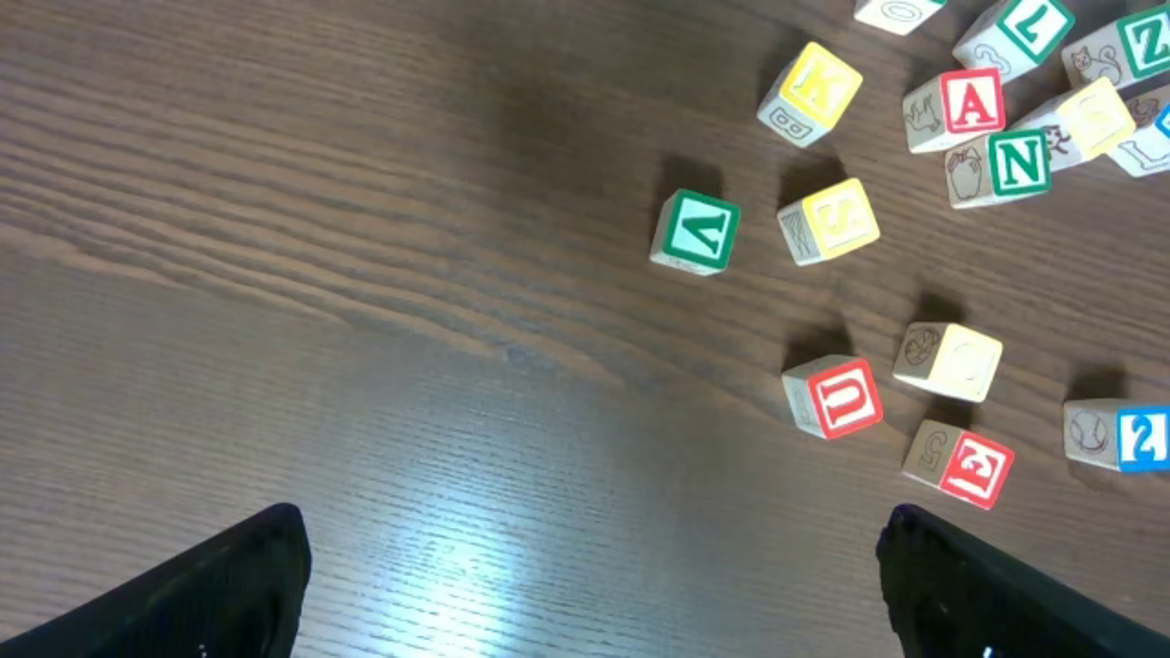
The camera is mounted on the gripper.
With the yellow block at (823,83) as the reference, is the pale block at (697,229) down or up on screen?
Down.
Does the yellow block at (823,83) have a width above 1 centimeter? Return a boolean.
True
Should the yellow block at (823,83) go left or right if it is to be horizontally centred in this photo?
Left.
